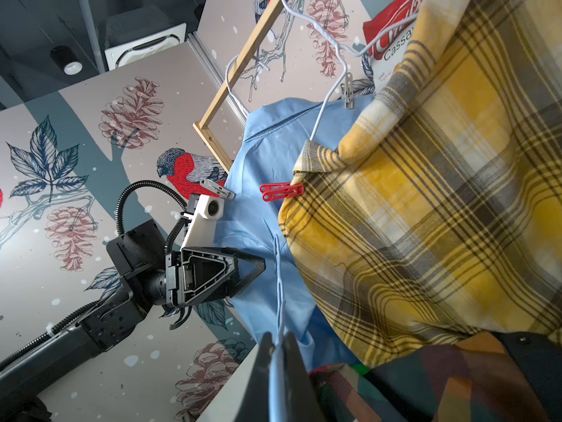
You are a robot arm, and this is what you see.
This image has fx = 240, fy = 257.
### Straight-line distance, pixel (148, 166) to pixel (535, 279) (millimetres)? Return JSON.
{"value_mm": 906}

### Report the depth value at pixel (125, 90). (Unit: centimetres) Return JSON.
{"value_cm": 74.2}

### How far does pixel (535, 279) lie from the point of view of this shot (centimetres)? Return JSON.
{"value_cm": 31.4}

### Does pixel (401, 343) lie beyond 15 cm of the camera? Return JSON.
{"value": true}

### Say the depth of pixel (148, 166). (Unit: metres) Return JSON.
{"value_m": 0.756}

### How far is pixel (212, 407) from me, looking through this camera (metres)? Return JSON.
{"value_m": 0.677}

